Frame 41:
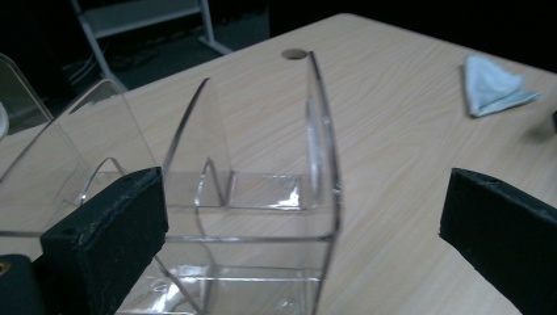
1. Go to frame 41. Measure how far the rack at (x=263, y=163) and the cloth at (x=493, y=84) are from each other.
0.358 metres.
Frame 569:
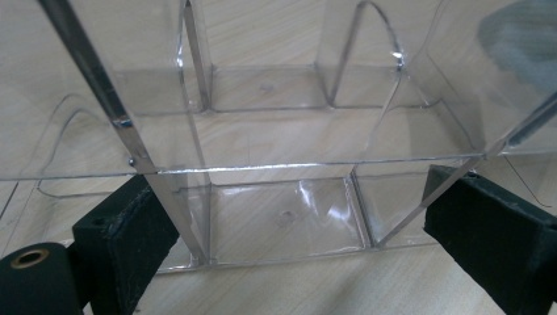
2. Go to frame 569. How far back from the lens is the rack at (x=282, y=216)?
0.148 metres.
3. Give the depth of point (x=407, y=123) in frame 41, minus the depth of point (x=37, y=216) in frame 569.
0.233 metres.
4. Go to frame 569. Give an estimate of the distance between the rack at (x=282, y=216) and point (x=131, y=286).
0.090 metres.
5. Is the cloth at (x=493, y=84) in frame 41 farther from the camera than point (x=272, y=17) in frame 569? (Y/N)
Y.
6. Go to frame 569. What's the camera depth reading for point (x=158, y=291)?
0.122 metres.
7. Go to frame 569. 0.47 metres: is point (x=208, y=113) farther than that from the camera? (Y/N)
N.
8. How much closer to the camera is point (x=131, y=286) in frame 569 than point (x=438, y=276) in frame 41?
0.164 metres.
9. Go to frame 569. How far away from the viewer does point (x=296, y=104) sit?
0.200 metres.
